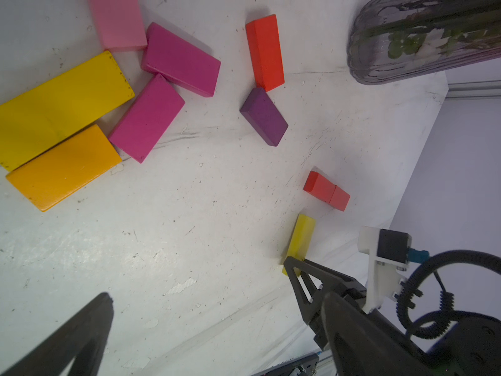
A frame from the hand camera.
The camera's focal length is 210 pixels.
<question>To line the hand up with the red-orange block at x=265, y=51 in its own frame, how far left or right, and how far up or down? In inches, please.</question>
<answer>Go 1.7 in right and 4.1 in up.</answer>
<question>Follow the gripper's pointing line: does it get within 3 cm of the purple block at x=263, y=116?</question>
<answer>No</answer>
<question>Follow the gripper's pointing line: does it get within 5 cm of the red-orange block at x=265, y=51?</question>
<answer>No</answer>
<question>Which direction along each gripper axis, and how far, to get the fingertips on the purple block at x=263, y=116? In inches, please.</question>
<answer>The gripper should go 1.8 in right, 1.9 in up and 6.5 in forward.</answer>
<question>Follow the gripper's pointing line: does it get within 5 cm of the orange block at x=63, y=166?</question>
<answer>No</answer>
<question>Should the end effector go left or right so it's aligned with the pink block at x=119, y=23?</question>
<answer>left</answer>
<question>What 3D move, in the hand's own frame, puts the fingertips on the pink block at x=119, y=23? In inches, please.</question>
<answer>The TCP reaches the pink block at x=119, y=23 after a tool-frame translation of 2.6 in left, 4.5 in up and 4.1 in forward.</answer>
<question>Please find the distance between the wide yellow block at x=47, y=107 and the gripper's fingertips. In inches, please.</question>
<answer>Distance is 5.7 in.</answer>
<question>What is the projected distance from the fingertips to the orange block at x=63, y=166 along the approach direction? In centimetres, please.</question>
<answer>6.7 cm along the approach axis.</answer>
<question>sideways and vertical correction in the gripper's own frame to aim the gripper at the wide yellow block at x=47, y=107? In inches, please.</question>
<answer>Shift 4.1 in left and 2.7 in up.</answer>
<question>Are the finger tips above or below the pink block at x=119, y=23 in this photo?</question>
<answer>In the photo, the finger tips are below the pink block at x=119, y=23.</answer>
